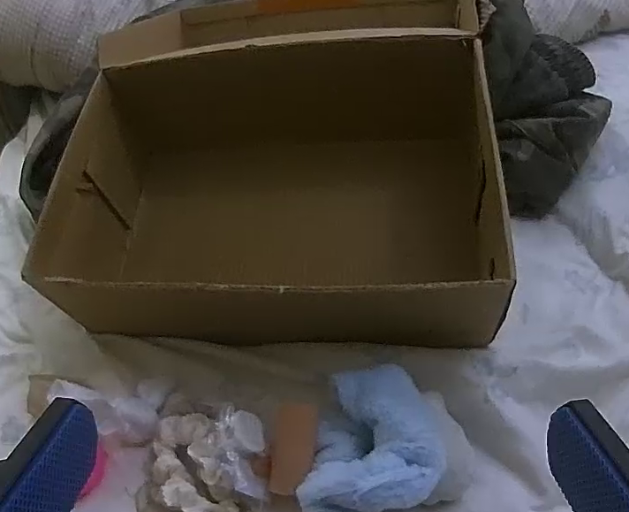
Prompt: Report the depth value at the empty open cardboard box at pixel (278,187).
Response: about 42.7 cm

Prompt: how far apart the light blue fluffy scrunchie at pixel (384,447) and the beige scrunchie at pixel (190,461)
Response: about 10.5 cm

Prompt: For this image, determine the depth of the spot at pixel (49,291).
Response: about 31.1 cm

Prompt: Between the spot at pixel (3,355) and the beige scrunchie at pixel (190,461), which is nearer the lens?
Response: the beige scrunchie at pixel (190,461)

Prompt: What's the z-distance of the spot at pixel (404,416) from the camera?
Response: about 25.8 cm

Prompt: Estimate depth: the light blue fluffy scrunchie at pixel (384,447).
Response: about 25.2 cm

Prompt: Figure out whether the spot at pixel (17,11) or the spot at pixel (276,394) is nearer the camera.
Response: the spot at pixel (276,394)

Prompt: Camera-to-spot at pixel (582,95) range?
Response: about 42.0 cm

